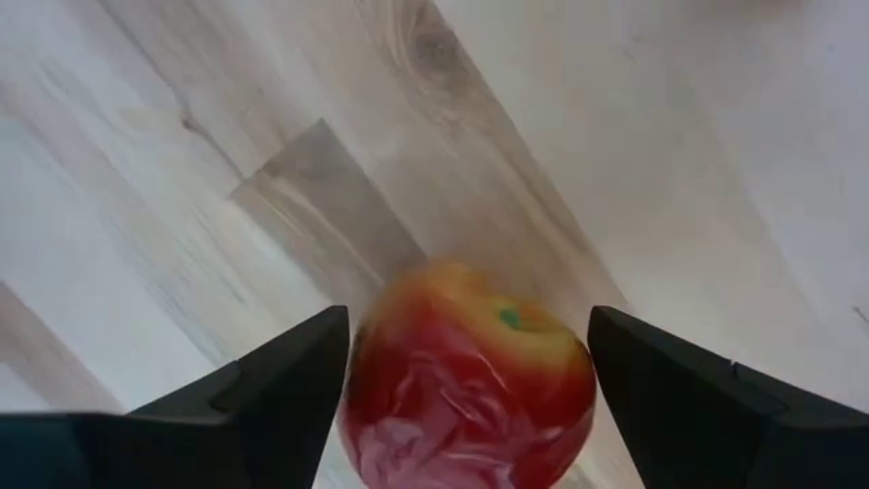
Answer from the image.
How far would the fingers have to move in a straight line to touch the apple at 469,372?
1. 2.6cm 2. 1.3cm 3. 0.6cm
1

